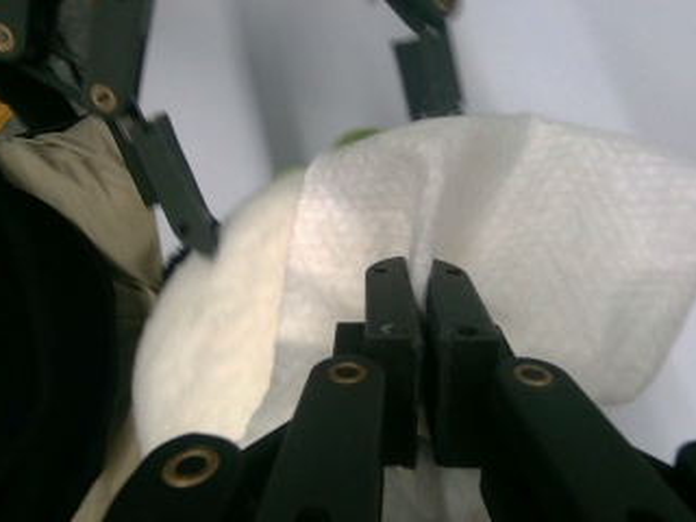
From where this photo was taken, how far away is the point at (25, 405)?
27.6 cm.

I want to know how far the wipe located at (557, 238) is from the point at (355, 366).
5.6 cm.

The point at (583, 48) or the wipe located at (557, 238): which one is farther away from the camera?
The point at (583, 48).

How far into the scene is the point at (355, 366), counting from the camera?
7.0 cm.

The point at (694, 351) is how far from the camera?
20.7 cm.

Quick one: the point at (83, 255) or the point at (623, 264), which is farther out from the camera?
The point at (83, 255).

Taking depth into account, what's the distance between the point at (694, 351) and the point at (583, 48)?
16.7 cm.

